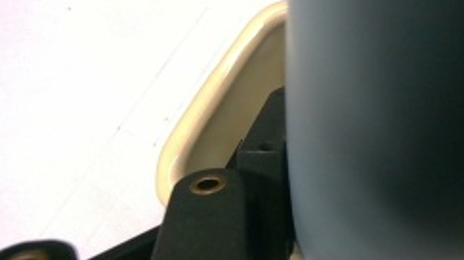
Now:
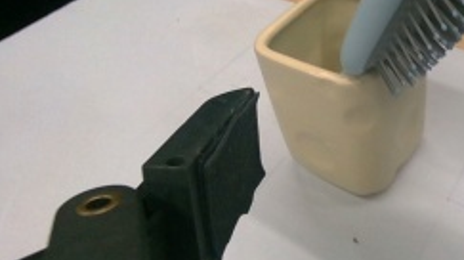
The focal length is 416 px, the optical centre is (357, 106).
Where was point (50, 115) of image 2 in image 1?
out of view
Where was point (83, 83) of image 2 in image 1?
out of view
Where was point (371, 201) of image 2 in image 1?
out of view
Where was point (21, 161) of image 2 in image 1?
out of view
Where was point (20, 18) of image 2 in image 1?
out of view
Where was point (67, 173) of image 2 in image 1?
out of view
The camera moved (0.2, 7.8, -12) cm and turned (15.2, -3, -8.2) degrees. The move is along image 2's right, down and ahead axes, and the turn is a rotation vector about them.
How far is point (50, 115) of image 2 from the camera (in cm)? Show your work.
Match in image 1: out of view, so can't triangulate
Estimated depth ≈ 36.7 cm
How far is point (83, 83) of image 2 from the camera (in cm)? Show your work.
Match in image 1: out of view, so can't triangulate
Estimated depth ≈ 39.6 cm
